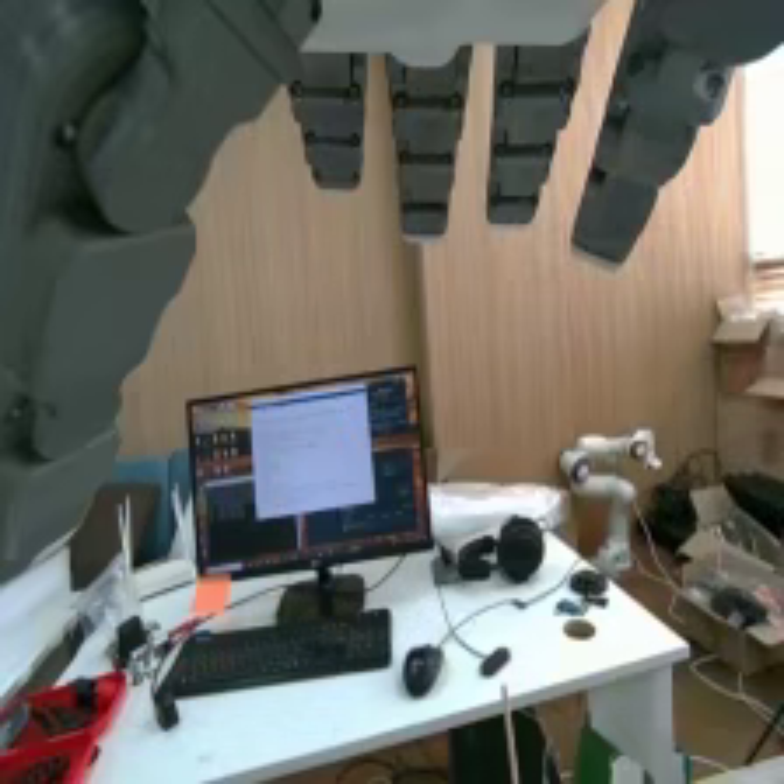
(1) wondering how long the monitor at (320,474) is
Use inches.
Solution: 20.7 in
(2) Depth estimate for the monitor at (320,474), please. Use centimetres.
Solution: 109.2 cm
